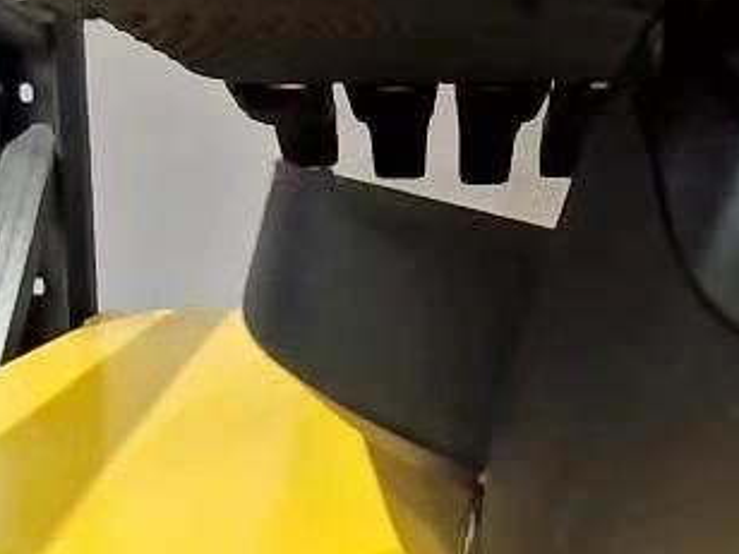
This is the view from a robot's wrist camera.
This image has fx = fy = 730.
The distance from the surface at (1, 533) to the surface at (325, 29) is 16.7 cm.
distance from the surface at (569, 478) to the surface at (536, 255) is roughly 2.7 cm
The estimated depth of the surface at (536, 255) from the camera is 8.7 cm.
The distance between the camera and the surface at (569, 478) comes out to 7.1 cm.
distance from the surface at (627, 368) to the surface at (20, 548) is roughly 16.3 cm
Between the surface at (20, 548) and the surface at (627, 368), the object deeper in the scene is the surface at (20, 548).
